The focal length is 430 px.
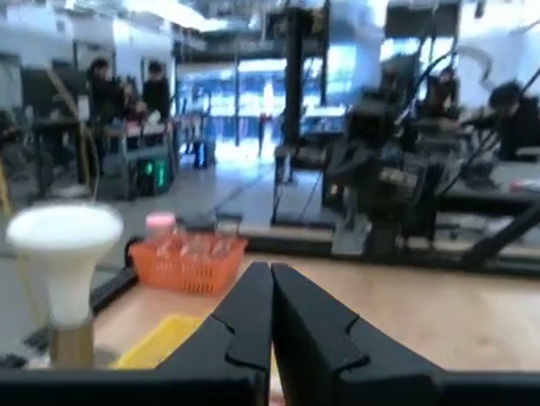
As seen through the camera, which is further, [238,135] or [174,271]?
[238,135]

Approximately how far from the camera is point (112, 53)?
4.419 metres

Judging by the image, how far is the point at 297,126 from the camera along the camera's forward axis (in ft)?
4.099

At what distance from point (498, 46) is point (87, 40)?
3.938 meters

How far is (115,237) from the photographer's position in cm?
35.3

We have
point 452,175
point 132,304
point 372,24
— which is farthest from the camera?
point 372,24

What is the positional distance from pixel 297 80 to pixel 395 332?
0.868m

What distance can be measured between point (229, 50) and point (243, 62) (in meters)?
0.219

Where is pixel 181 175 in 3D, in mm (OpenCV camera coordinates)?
(-999, -311, 4734)

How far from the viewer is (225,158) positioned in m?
4.670

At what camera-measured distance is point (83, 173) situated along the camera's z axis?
14.261 feet

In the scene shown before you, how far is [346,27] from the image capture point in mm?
3687

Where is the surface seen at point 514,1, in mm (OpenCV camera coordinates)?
(2055, -1701, 3812)

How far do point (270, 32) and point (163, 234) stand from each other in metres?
4.209

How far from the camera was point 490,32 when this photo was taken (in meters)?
3.878

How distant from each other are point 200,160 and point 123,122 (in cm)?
91.0

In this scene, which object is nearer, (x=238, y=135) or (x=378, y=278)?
(x=378, y=278)

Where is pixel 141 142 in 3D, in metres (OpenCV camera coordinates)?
(-1.378, -0.652, 4.480)

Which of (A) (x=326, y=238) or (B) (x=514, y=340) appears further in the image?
(A) (x=326, y=238)

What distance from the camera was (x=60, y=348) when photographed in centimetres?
35.9

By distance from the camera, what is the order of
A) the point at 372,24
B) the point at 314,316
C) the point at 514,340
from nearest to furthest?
the point at 314,316 < the point at 514,340 < the point at 372,24

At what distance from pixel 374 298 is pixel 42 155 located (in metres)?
4.323

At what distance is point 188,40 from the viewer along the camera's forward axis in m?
4.476
